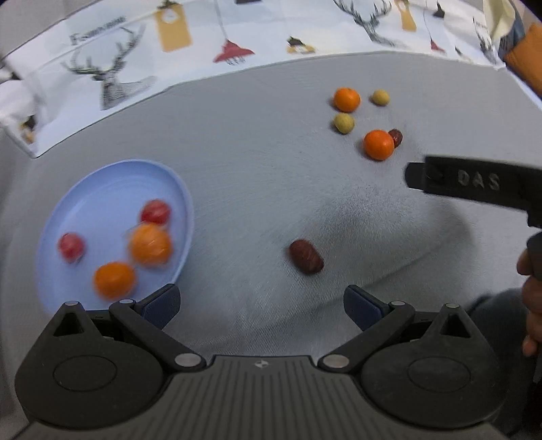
Estimate the distance from the camera to the surface at (447, 118). Give it in cm. Number only.
Answer: 29.9
Depth of the surface at (123, 352) from the viewer, in cm? Number only.
Answer: 5.6
I need to know which of the surface at (419, 223) and the surface at (115, 173) is farther from the camera.
Answer: surface at (115, 173)
Please report the distance between the lens and the surface at (125, 320). Give it in cm. Number only.
Answer: 7.6
Estimate how far the surface at (115, 173) lies from the surface at (123, 352) in the physical scene. Give it in cm. Number only.
Answer: 25.6
Say whether the surface at (229, 222) is located less than 14 cm from the camera that shot this.
Answer: nope
